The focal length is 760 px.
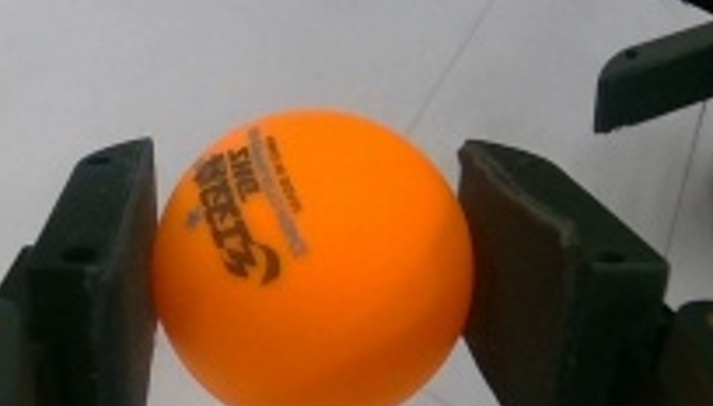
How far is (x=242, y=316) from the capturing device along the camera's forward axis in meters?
0.081

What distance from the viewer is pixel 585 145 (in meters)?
0.288

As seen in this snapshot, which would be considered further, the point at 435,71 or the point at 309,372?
the point at 435,71

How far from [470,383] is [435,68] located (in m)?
0.128

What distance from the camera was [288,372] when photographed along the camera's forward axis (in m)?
0.082

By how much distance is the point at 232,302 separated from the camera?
3.20 inches

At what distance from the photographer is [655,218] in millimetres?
274

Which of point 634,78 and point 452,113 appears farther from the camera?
point 452,113

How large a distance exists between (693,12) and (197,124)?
24.6 centimetres

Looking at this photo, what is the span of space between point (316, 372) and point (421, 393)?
0.125 metres

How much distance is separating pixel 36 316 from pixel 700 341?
0.066 metres

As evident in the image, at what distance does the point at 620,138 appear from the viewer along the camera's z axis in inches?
11.66

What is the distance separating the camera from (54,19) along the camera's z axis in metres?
0.246

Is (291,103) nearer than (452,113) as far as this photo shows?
Yes

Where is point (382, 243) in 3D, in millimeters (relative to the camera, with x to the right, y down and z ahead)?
(3, 4, 83)

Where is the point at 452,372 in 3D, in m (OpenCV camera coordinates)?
(0.026, 0.047, 0.209)

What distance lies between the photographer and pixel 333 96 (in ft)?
0.866
